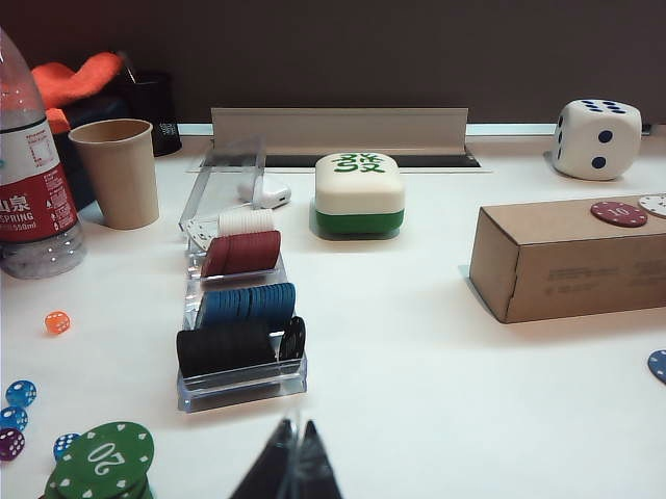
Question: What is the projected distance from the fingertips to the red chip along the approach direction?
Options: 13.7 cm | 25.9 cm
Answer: 25.9 cm

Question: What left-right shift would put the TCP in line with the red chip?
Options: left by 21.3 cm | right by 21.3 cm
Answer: right by 21.3 cm

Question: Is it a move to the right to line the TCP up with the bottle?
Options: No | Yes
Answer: No

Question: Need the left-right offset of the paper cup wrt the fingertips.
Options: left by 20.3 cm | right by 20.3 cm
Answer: left by 20.3 cm

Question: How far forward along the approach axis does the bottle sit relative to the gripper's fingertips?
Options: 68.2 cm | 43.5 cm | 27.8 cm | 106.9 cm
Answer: 27.8 cm

